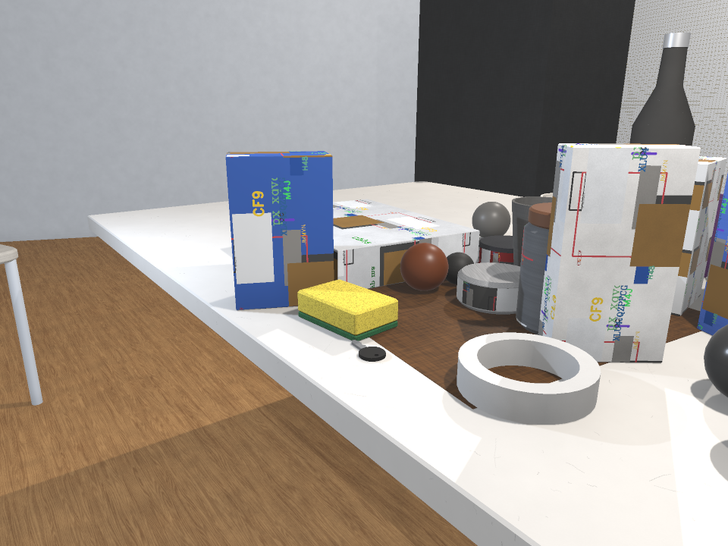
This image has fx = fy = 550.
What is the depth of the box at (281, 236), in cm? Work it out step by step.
True size ≈ 16.4 cm
Edges: (278, 151), (285, 306)
Size in pixels = √((285 - 278)² + (306 - 151)²) = 155 px
Distance = focal length × true size / size in pixels = 550 × 16.4 / 155 = 58.2 cm
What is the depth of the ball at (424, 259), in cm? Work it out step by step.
True size ≈ 5.5 cm
Edges: (424, 243), (424, 290)
Size in pixels = 290 - 243 = 47 px
Distance = focal length × true size / size in pixels = 550 × 5.5 / 47 = 64.4 cm
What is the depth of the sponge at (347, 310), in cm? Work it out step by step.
True size ≈ 10.3 cm
Edges: (298, 293), (394, 326)
Size in pixels = √((394 - 298)² + (326 - 293)²) = 102 px
Distance = focal length × true size / size in pixels = 550 × 10.3 / 102 = 55.5 cm
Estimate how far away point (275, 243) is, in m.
0.573
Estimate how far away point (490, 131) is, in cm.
181.5
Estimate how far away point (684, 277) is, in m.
0.563
